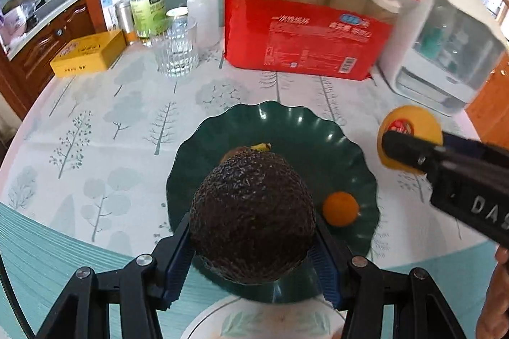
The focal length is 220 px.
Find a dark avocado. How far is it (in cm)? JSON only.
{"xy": [253, 207], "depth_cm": 8.1}
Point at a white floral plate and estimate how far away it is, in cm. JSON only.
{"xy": [237, 337], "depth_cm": 17.2}
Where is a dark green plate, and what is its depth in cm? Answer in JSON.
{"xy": [331, 164], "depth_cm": 26.8}
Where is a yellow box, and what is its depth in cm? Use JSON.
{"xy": [89, 53], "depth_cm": 32.2}
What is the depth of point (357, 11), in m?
0.245
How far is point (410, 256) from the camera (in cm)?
21.7
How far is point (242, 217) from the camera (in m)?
0.080
